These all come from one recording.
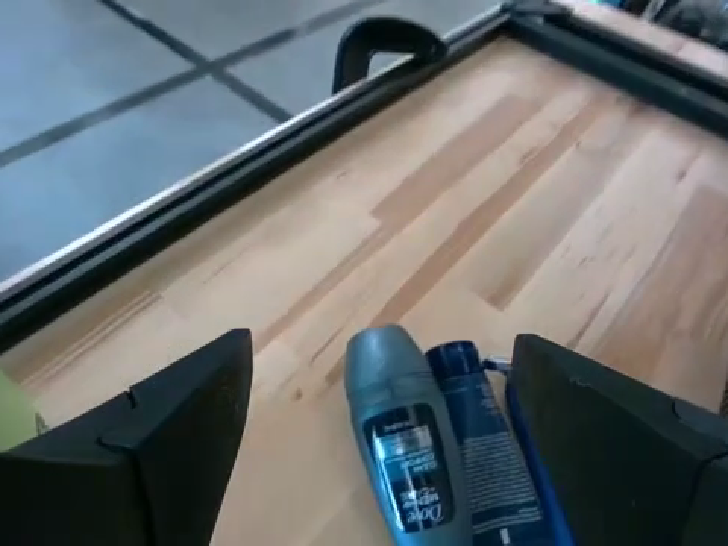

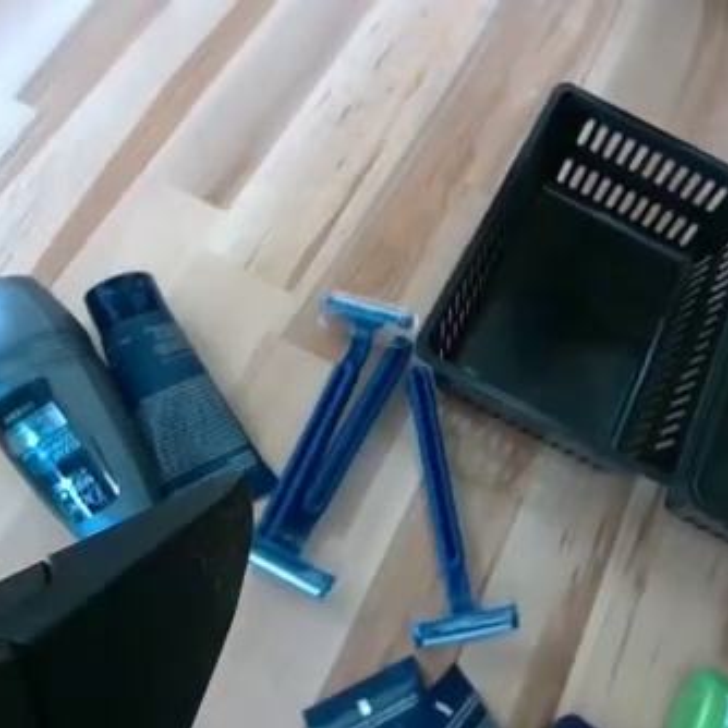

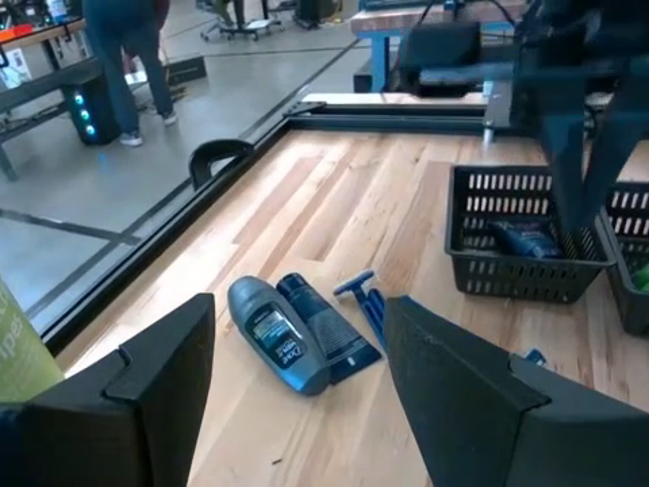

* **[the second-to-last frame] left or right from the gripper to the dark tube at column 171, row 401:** left
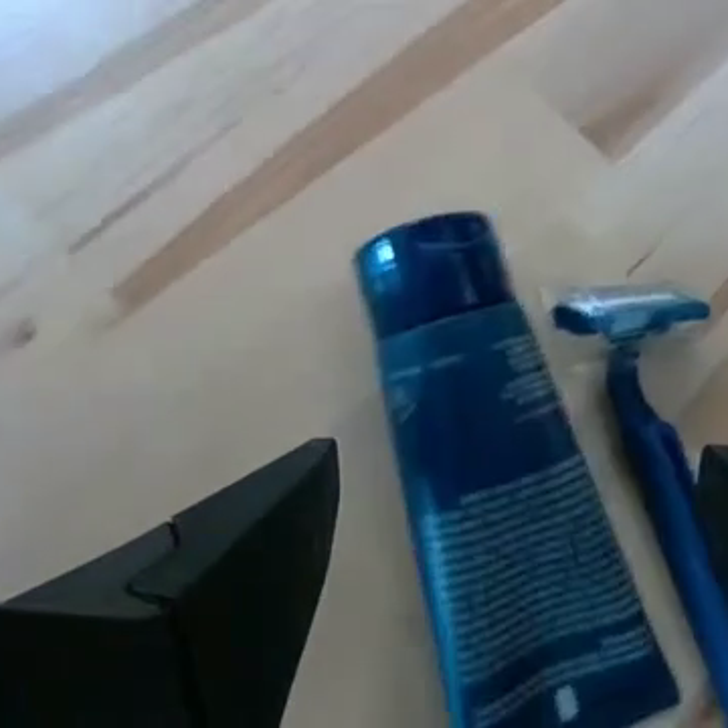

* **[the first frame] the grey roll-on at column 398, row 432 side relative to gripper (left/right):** right
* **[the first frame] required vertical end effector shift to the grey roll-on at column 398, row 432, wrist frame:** down 8 cm
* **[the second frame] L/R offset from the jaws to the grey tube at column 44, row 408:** left 15 cm
